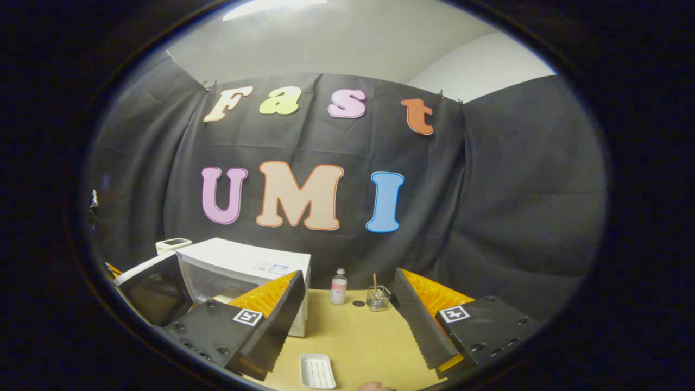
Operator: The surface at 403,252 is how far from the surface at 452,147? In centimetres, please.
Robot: 72.0 centimetres
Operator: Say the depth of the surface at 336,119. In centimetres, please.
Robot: 77.8 centimetres
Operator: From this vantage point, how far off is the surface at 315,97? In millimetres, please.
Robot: 764 millimetres
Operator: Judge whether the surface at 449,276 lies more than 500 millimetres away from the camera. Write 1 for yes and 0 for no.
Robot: 1
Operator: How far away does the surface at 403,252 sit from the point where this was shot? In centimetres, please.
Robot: 81.1 centimetres
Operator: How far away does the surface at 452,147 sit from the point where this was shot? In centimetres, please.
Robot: 83.0 centimetres
